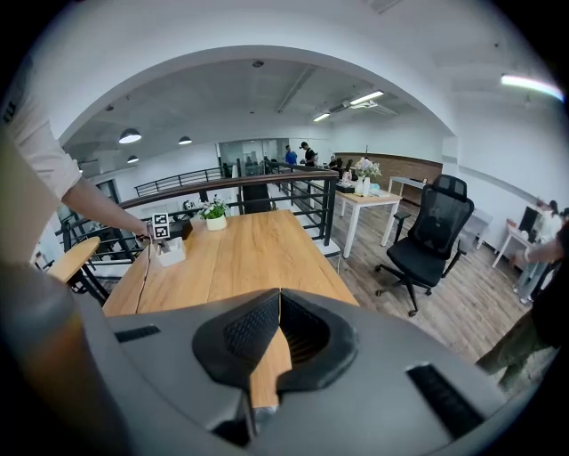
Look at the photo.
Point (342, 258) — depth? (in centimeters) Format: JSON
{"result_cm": 160.5}
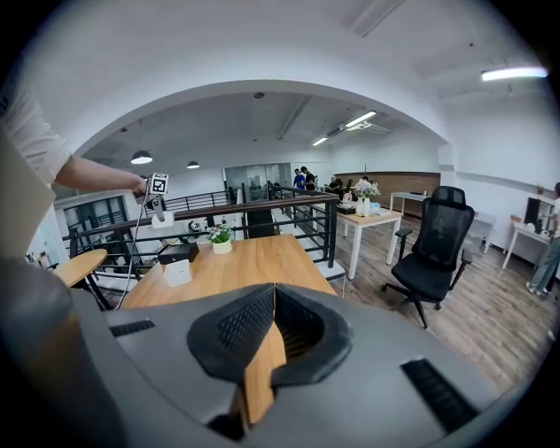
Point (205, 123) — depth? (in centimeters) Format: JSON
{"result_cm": 357.5}
